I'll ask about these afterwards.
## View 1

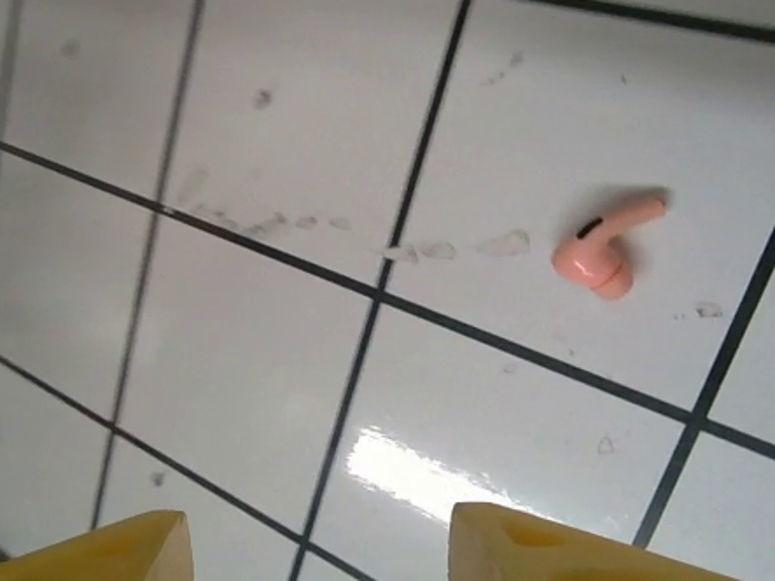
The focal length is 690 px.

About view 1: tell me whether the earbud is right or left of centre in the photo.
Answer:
Right
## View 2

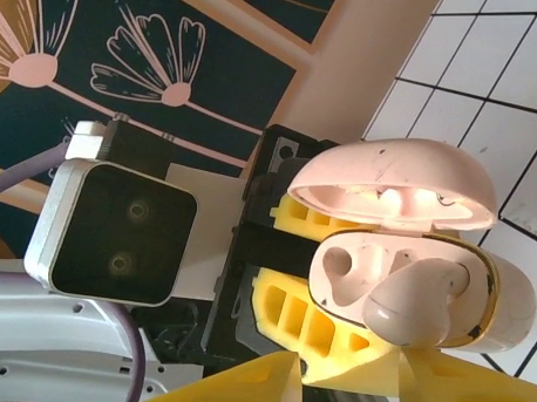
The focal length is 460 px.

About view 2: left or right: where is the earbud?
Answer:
Right
